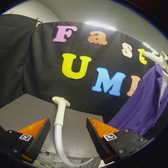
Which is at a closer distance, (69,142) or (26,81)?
(69,142)

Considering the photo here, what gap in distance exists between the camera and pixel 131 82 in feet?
2.763

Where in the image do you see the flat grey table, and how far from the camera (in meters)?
(19, 111), 0.258 meters

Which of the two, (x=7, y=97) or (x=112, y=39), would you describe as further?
(x=112, y=39)

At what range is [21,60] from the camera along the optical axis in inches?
24.85

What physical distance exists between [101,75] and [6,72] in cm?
105.7

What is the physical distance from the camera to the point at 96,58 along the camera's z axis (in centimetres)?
83.0

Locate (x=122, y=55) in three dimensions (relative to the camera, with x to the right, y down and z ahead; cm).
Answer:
(47.7, -38.7, 77.9)

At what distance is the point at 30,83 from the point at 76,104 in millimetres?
653

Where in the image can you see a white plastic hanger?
(159, 59)

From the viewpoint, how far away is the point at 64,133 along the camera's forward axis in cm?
24.6

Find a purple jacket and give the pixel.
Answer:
[144,104]

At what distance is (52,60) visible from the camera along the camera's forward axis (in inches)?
30.27

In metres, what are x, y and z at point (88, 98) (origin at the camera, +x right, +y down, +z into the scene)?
(0.059, 0.200, 0.911)

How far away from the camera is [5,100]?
19.96 inches

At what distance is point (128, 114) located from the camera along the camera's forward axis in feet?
1.052

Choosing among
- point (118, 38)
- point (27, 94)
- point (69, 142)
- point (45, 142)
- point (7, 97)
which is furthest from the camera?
point (118, 38)

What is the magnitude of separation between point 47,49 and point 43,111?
0.757 m

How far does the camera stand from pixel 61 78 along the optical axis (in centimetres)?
84.2

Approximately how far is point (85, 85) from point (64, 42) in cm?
64.3
